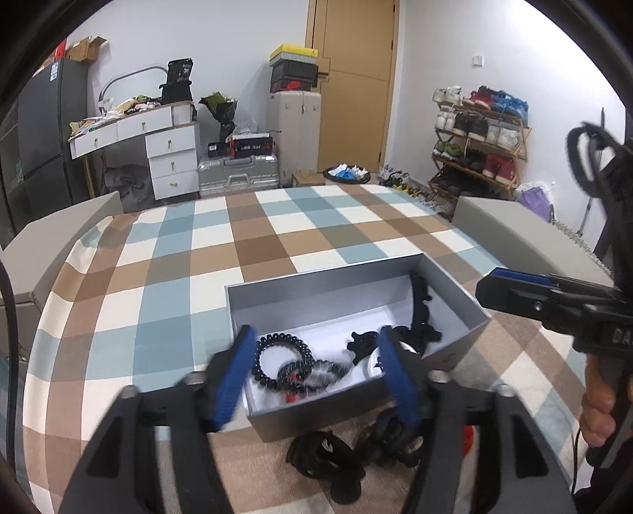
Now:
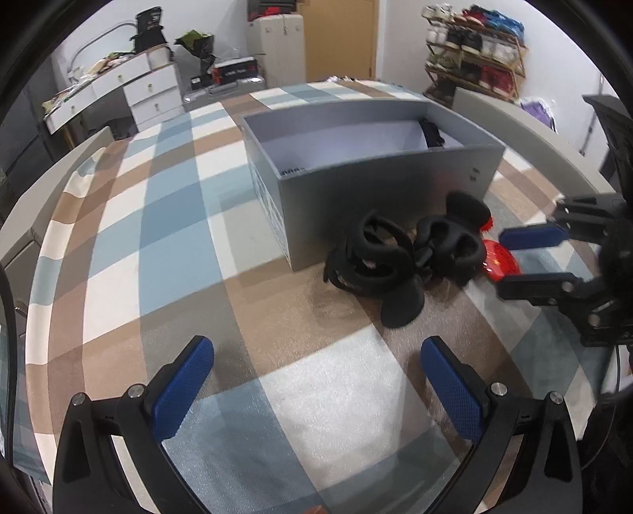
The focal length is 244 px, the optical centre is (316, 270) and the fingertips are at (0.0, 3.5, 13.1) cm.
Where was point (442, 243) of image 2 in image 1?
[394, 441]
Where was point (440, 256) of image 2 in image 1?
[391, 451]
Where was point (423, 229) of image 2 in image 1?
[381, 425]
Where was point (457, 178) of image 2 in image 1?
[430, 365]
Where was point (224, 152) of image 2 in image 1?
[216, 279]
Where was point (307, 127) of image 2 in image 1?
[297, 294]
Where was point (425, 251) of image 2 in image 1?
[376, 450]
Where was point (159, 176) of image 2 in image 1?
[154, 289]
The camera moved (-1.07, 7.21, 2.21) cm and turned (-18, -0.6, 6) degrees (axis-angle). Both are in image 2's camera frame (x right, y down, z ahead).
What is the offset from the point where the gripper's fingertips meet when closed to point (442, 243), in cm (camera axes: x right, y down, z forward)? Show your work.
In image 1: (394, 441)
Lens distortion: too large to triangulate
Depth: about 11.9 cm
Right of the camera: about 6.8 cm
Down from the camera: about -1.5 cm
Offset = (right, down, depth) - fingertips = (6.8, -1.5, 11.9) - (0.0, 3.5, 13.1) = (6.8, -5.0, -1.2) cm
If I closed now, would that point be between the fingertips? no
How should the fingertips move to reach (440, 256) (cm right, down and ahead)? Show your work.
In image 1: (391, 451)
Lens distortion: too large to triangulate
Depth: about 11.8 cm
Right of the camera: about 6.6 cm
Down from the camera: about -0.8 cm
Offset = (right, down, depth) - fingertips = (6.6, -0.8, 11.8) - (0.0, 3.5, 13.1) = (6.6, -4.3, -1.3) cm
If I closed now, would that point be between the fingertips? no
